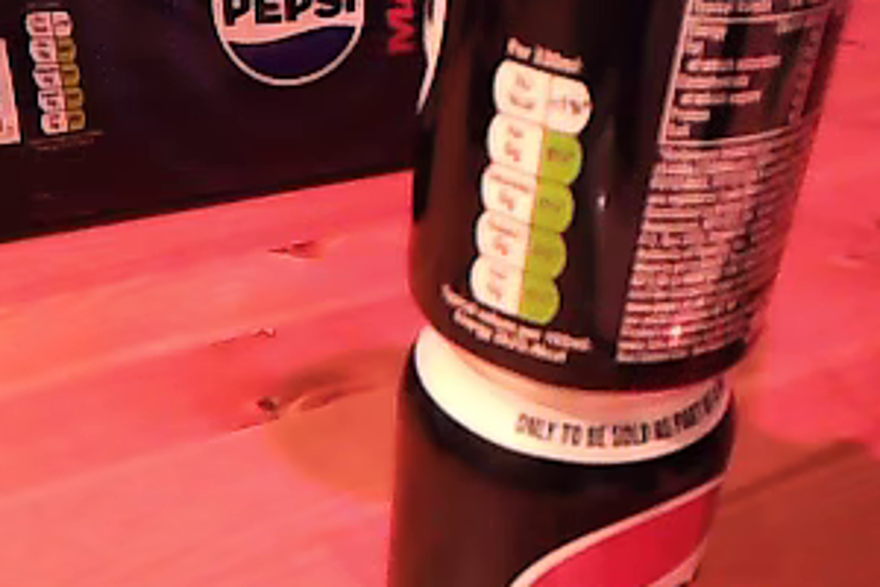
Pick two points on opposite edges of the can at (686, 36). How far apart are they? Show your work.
Actual size ≈ 5.9 cm
Endpoints: (428, 10), (834, 51)
Size in the image = √((834 − 428)² + (51 − 10)²) = 408 px
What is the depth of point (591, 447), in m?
0.23
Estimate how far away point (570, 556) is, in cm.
23.7
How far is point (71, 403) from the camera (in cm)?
40.1
